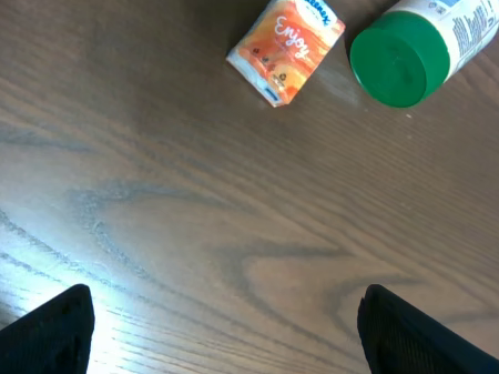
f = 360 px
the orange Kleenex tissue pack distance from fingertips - 0.185 m.
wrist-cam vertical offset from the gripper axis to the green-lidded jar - 0.055 m up.
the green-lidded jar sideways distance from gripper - 0.135 m to the right.
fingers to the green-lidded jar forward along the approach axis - 0.178 m.
